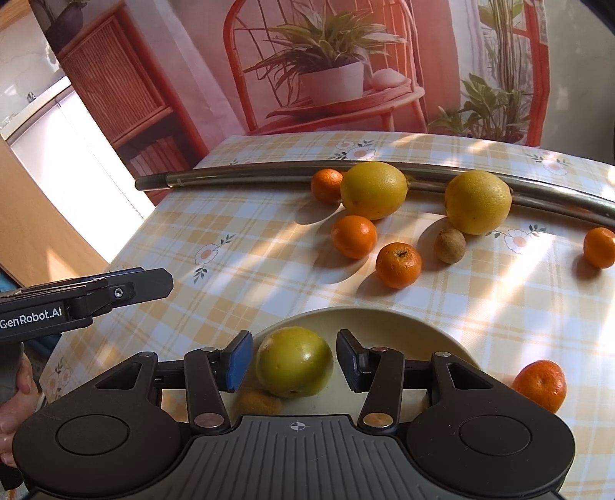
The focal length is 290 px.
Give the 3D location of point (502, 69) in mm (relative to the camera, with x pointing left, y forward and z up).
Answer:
(-543, 458, 523)

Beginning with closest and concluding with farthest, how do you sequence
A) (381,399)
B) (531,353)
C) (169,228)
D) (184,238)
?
(381,399) → (531,353) → (184,238) → (169,228)

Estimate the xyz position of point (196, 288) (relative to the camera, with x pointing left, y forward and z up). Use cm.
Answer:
(10.1, 28.5, -2.0)

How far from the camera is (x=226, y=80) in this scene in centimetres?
48.3

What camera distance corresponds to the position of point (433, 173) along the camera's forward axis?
244mm

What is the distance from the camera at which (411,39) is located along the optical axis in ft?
1.417

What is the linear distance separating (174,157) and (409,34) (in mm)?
600

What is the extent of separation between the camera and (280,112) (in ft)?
1.828

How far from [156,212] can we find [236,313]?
28.4 centimetres

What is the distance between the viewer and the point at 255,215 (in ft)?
1.082

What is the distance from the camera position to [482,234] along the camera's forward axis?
21.4 centimetres

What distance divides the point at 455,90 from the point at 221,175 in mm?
611

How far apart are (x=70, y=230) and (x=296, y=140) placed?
95.9 cm

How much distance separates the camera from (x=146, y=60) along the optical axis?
15.89 inches

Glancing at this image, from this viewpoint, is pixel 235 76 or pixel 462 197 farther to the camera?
pixel 235 76

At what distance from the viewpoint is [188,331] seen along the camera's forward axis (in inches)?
9.93

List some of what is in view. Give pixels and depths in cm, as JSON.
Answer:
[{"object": "green-yellow round fruit", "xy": [293, 364], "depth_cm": 12.8}, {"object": "cream plate", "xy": [384, 327], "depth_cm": 17.6}, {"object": "small fuzzy brown fruit", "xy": [261, 401], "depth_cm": 15.9}]

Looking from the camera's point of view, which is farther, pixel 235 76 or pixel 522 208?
pixel 235 76
